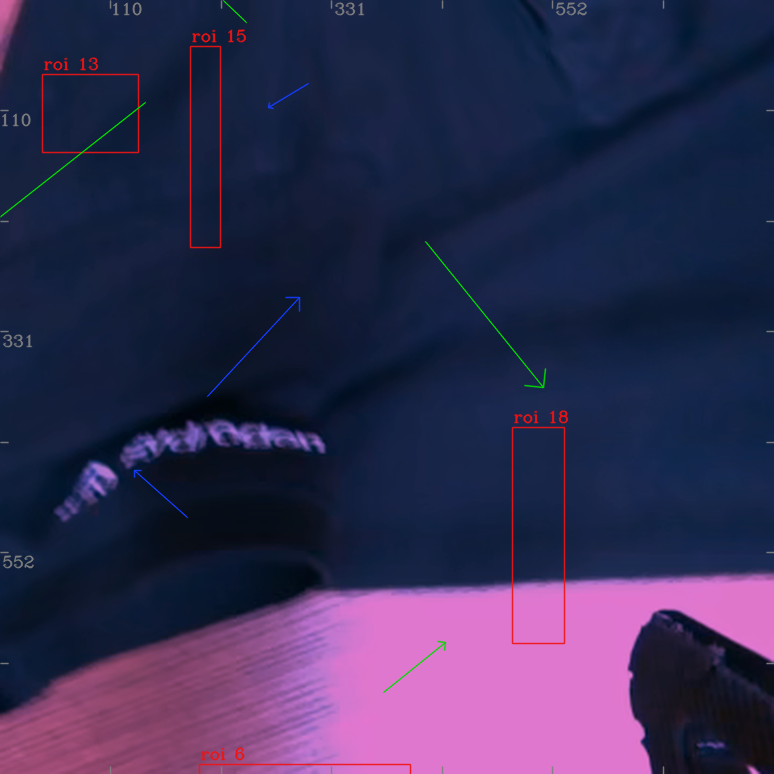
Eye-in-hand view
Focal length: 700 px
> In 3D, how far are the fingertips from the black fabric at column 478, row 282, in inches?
The fingertips are 5.4 in from the black fabric at column 478, row 282.
